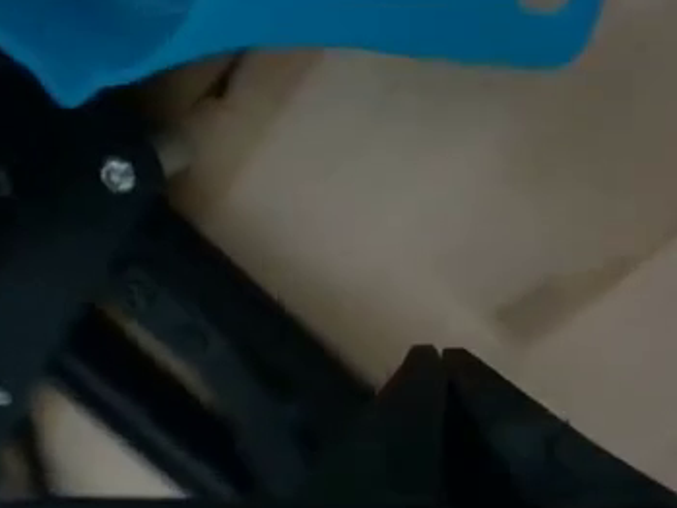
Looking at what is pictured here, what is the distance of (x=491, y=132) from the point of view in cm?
15.3

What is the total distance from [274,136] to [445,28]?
71 mm

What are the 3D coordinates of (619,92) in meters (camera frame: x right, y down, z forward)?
(0.064, -0.037, 0.138)

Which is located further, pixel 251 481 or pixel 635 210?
pixel 251 481

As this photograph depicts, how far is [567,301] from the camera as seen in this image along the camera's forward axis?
16.3cm

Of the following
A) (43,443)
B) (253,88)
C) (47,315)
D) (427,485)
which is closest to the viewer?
(427,485)

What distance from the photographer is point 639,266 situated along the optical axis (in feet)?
0.499

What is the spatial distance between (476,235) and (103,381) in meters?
0.130

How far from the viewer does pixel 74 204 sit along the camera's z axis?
0.174 meters

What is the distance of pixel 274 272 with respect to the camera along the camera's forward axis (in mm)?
194

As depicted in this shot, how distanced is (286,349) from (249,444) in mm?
36

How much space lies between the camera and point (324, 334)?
196 mm

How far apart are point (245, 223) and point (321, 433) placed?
65mm

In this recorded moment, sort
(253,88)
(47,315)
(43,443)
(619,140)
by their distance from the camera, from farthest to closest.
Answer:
(43,443), (47,315), (253,88), (619,140)

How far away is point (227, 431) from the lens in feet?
0.691

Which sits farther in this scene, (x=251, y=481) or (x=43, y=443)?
(x=43, y=443)

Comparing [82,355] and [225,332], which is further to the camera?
[82,355]

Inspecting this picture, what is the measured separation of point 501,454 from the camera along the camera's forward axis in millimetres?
66

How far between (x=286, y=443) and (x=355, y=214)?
0.230ft

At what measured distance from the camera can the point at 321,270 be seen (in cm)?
18.8

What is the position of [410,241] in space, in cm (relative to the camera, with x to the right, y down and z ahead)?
(2.0, -0.3, 17.3)

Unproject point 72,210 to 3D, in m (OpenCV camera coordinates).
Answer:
(-0.071, -0.012, 0.176)
